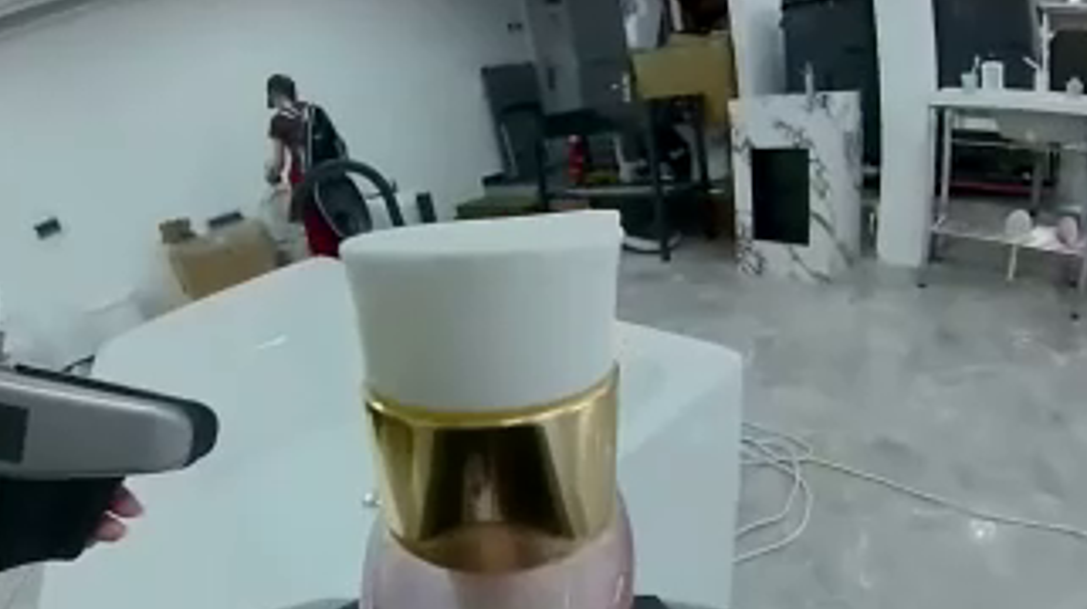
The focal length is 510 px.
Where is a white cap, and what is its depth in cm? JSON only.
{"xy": [479, 309], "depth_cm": 5.8}
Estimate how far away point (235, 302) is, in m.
1.312
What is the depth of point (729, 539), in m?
0.659
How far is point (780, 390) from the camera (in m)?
1.403
